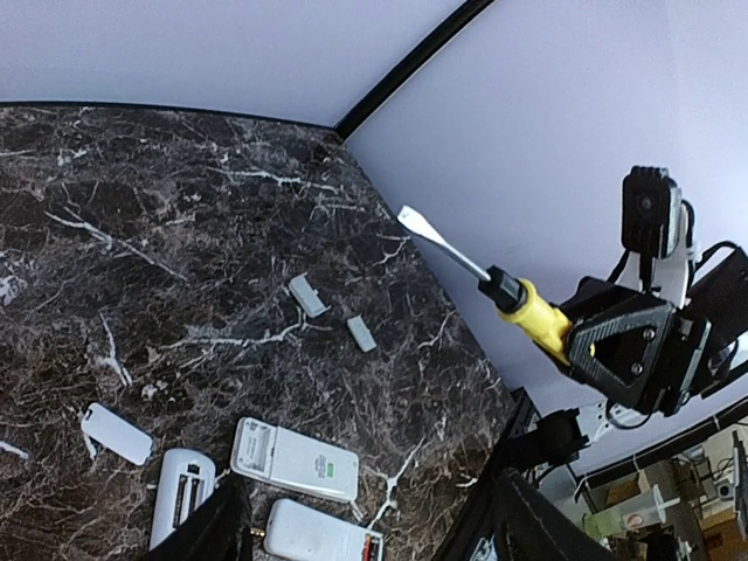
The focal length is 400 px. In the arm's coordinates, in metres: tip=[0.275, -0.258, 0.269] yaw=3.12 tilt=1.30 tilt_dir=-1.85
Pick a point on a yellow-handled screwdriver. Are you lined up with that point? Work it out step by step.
Yellow-handled screwdriver: at (523, 309)
Going straight down, the gripper lands at: (142, 533)
Offset right in the picture ≈ 0.049 m
Offset up in the picture ≈ 0.068 m
Picture right, in the arm's axes = (cos(yaw), sin(yaw)) = (cos(3.12), sin(3.12)) = (-1.000, 0.022)
Picture up, in the arm's axes = (-sin(yaw), cos(yaw)) = (-0.022, -1.000)
Move = offset right × picture right + offset up × picture up = 0.049 × (-1.000, 0.022) + 0.068 × (-0.022, -1.000) = (-0.050, -0.067) m
New position = tip + move = (0.275, -0.258) + (-0.050, -0.067) = (0.225, -0.325) m
Distance to move = √((-0.050)² + (-0.067)²) = 0.084 m
Lined up (within 0.02 m)? 0.084 ≥ 0.02, so no
